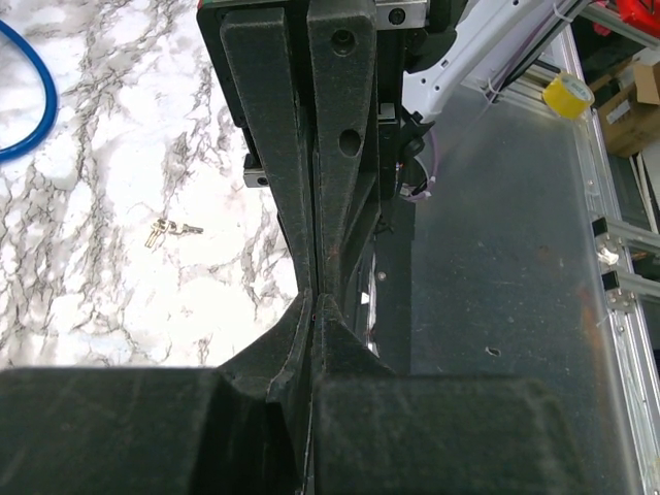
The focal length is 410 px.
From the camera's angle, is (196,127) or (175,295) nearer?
(175,295)

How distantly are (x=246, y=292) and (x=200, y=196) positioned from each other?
0.142 meters

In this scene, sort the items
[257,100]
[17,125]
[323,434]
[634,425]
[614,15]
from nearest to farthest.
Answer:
1. [323,434]
2. [257,100]
3. [17,125]
4. [634,425]
5. [614,15]

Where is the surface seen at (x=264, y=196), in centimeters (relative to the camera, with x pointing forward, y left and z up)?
(55.7, 9.4, 7.7)

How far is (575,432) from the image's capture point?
580 mm

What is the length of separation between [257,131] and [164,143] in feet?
1.474

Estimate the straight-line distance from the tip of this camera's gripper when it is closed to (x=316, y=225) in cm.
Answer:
3.0

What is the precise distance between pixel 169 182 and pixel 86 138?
114mm

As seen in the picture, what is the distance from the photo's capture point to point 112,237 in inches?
18.48

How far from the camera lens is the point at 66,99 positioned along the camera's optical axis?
1.688 feet

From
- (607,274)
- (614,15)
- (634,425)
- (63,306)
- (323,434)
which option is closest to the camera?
(323,434)

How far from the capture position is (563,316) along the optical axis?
65.6cm

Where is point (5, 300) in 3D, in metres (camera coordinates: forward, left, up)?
(0.411, 0.336, -0.050)

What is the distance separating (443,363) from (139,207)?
444 millimetres

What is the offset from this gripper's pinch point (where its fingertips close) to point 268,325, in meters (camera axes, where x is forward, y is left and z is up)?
(0.342, 0.072, -0.070)

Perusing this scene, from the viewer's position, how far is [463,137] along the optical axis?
74.0 cm

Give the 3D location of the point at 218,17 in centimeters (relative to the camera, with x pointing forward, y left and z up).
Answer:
(13.4, 3.8, 7.9)

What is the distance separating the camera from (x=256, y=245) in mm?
525

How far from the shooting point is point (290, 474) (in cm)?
7.3

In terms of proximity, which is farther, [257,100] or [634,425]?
[634,425]

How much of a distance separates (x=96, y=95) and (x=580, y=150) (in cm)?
89.6

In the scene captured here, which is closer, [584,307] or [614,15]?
[584,307]

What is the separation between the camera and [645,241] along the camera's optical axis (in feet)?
2.507

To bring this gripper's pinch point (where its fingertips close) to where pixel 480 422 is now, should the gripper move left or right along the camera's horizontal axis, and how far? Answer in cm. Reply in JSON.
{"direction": "right", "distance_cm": 1.8}

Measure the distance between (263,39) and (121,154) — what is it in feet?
1.509

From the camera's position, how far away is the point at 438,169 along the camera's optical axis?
68.8 centimetres

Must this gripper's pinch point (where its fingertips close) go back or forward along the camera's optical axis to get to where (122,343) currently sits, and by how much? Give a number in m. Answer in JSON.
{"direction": "forward", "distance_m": 0.282}
